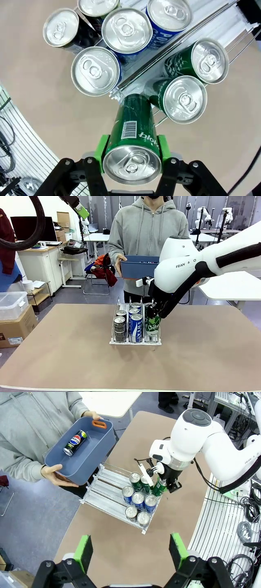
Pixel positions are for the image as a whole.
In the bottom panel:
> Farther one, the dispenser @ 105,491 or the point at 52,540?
point at 52,540
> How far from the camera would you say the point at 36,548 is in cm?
156
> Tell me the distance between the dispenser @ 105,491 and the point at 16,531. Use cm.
191
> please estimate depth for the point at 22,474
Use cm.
53
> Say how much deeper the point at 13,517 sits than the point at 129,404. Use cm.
73
